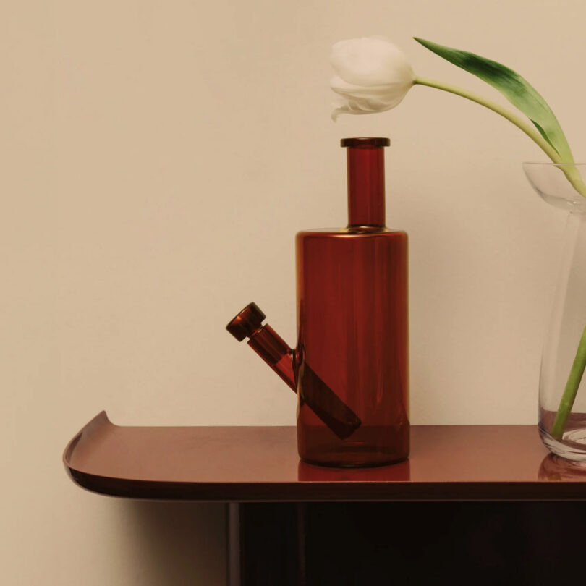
The estimated width of the white tulip flower is 5.1 centimeters.
The estimated width of the bottle neck is 2.6 centimeters.
The estimated width of the amber glass bottle is 7.6 centimeters.
Physically, the bottle neck is about 5.5 centimeters in length.
The longest visible dimension of the amber glass bottle is 22.7 centimeters.
From the green tulip leaf near (509,92) to the white tulip flower near (369,75) it is 10.3 centimeters.
